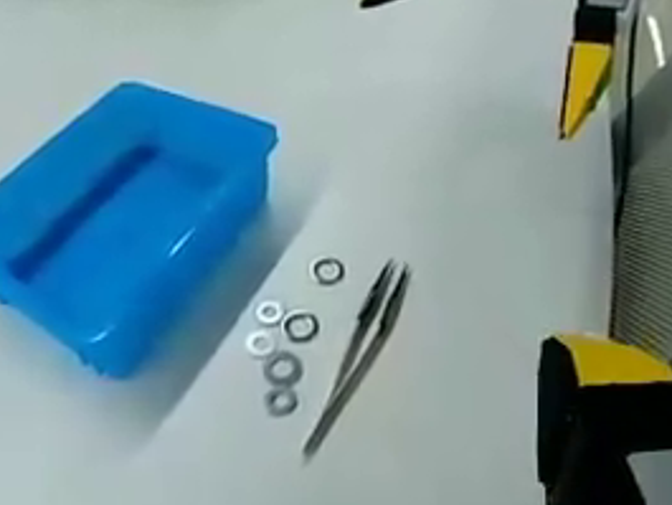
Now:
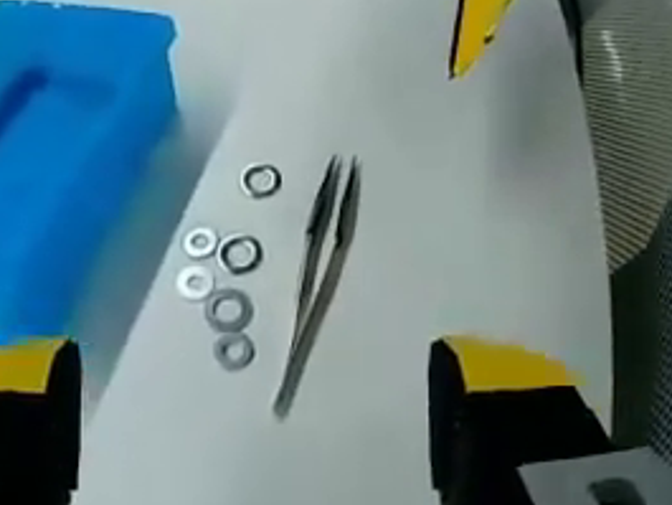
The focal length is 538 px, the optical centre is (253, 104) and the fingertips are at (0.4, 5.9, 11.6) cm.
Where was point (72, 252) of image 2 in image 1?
[166, 303]
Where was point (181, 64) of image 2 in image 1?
[277, 167]
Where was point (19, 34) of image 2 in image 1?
[141, 113]
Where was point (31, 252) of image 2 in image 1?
[141, 297]
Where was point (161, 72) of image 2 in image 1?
[259, 170]
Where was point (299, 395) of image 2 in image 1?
[324, 446]
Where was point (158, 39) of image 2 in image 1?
[262, 142]
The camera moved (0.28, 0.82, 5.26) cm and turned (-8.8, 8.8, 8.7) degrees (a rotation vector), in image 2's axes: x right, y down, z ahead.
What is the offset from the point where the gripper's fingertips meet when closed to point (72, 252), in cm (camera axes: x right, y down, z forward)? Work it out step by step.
Same point in image 1: (166, 303)
Lens distortion: too large to triangulate
Depth ≈ 20.1 cm
Right of the camera ≈ -7.3 cm
Down from the camera ≈ 5.9 cm
From the fingertips = (right, down, depth) − fingertips = (-7.3, 5.9, 20.1) − (0.4, 5.9, 11.6) = (-7.7, 0.0, 8.5) cm
Is that point where the fingertips would close? no
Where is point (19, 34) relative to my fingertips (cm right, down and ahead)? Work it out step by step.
Same point in image 1: (141, 113)
Lens distortion: too large to triangulate
Depth ≈ 28.9 cm
Right of the camera ≈ -13.6 cm
Down from the camera ≈ -4.1 cm
From the fingertips = (right, down, depth) − fingertips = (-13.6, -4.1, 28.9) − (0.4, 5.9, 11.6) = (-14.0, -10.0, 17.3) cm
Is that point where the fingertips would close? no
